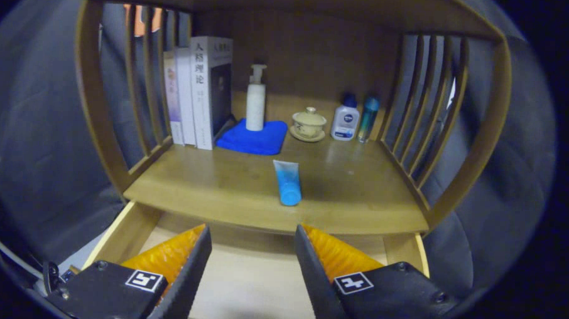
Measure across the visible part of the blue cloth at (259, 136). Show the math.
True span ≈ 13.6 cm
Opposite edges: (223, 134), (283, 138)
Span in the image = sqrt((283 - 223)^2 + (138 - 134)^2) = 60 px
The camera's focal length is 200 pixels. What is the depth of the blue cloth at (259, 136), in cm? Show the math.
Depth = focal length * true span / span in the image = 200 * 13.6 / 60 = 45.3 cm
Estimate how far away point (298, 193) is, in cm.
28.9
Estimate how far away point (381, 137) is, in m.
0.49
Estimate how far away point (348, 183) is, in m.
0.34
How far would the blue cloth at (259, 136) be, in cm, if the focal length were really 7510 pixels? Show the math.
Depth = focal length * true span / span in the image = 7510 * 13.6 / 60 = 1702.3 cm
